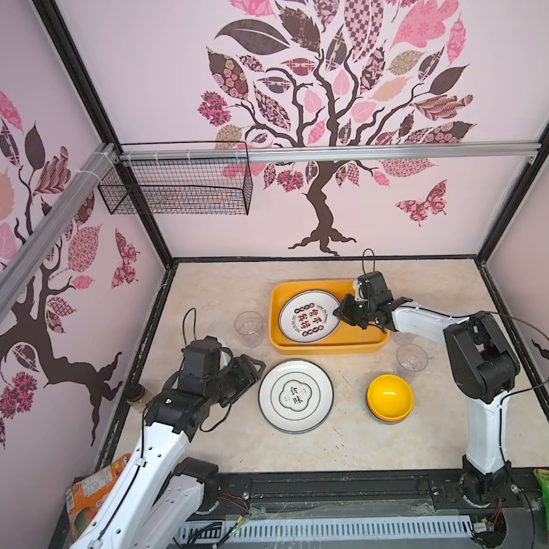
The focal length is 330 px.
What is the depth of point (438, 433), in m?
0.844
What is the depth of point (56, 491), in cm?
75.1
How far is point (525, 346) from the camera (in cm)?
105.3
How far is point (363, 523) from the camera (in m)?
0.727
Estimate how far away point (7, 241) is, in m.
0.616
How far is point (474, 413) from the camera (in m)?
0.606
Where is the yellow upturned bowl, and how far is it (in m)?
(390, 399), 0.873 m
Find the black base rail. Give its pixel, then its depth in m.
(436, 492), 0.754 m
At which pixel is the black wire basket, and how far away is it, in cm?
(131, 187), 98.8 cm
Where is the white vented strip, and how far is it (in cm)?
(180, 531), 72.1 cm
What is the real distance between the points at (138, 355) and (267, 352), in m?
0.421
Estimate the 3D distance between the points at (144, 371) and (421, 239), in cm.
101.8
